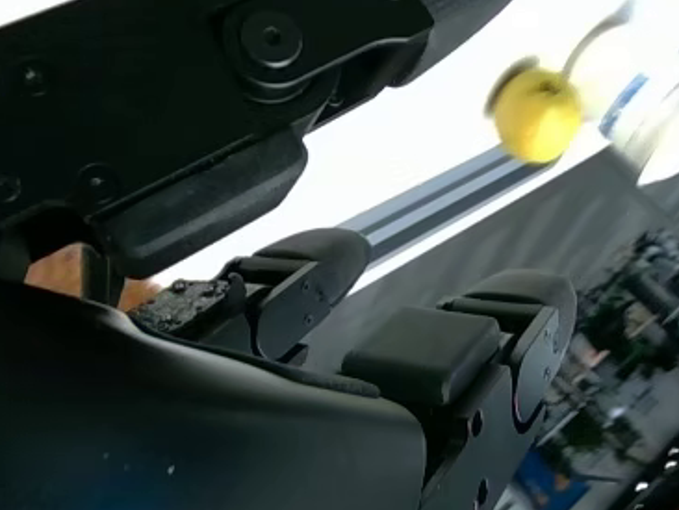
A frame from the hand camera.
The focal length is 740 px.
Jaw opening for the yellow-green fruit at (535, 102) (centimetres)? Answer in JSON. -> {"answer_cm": 5.5}
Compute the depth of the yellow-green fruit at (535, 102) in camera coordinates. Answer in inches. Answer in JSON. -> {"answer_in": 18.5}
